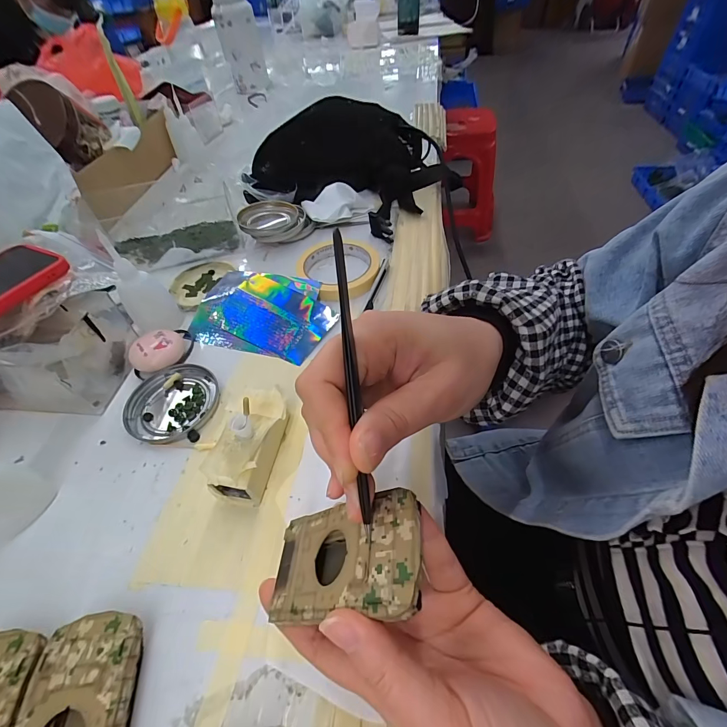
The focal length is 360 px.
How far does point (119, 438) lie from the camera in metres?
0.303

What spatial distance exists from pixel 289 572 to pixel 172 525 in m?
0.120

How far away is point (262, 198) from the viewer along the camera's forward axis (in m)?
0.483

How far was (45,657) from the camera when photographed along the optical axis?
19.5 centimetres

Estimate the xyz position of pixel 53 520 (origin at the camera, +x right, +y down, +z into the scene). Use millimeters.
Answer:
(-230, 116, 264)

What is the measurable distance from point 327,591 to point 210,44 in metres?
1.512

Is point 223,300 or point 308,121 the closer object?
point 223,300

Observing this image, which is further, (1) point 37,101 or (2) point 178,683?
(1) point 37,101

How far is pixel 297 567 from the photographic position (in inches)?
7.35

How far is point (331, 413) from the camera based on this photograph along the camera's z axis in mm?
144

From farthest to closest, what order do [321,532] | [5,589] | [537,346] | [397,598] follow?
[5,589], [537,346], [321,532], [397,598]

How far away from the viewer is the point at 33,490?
0.862ft

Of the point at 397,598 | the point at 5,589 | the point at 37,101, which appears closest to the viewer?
the point at 397,598

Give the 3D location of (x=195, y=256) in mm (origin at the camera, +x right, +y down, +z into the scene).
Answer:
(-217, -138, 460)

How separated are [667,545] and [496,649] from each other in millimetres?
110

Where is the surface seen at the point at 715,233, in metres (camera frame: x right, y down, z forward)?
(0.208, -0.077, 0.210)

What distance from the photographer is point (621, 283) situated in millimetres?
271

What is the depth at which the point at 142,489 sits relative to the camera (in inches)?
10.85

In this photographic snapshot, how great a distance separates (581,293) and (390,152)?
401 millimetres

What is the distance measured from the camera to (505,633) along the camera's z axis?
0.554 feet

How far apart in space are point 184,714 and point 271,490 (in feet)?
0.407

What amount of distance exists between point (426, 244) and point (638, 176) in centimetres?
243.0

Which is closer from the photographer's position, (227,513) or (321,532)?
(321,532)
